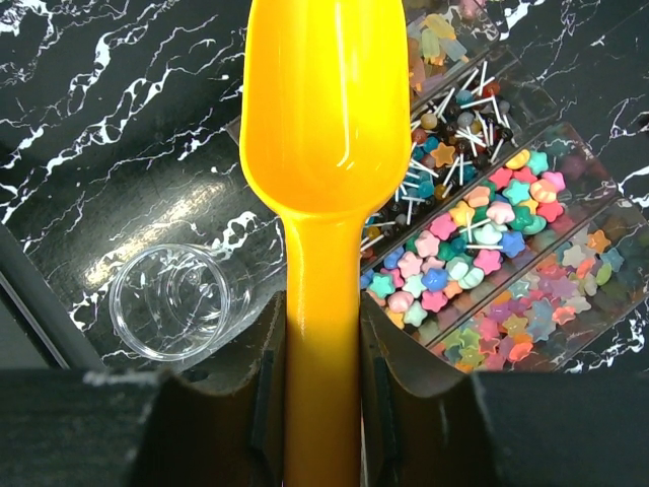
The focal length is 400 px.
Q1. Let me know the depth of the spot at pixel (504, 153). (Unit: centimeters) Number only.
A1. 36.7

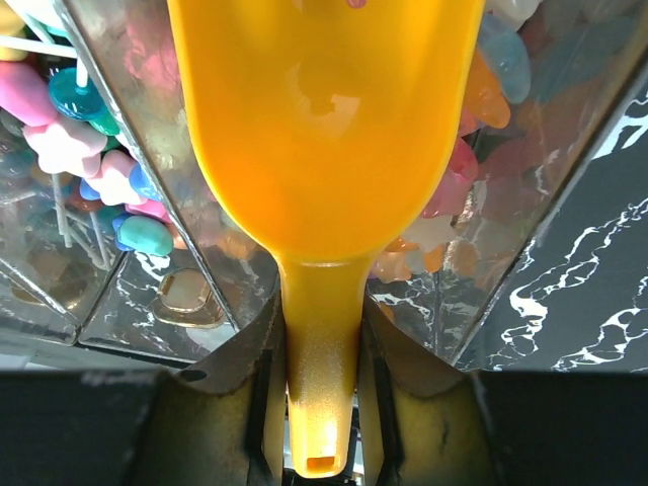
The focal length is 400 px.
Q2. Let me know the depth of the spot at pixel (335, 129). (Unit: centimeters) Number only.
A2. 9.1

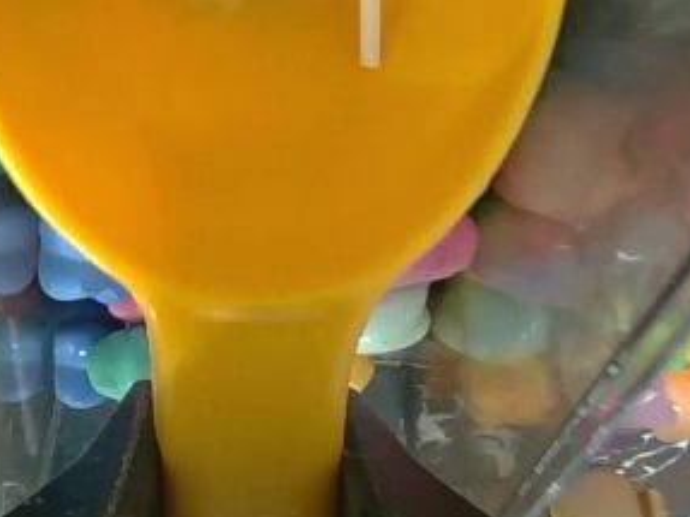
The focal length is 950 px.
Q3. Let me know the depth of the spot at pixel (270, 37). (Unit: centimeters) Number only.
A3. 10.7

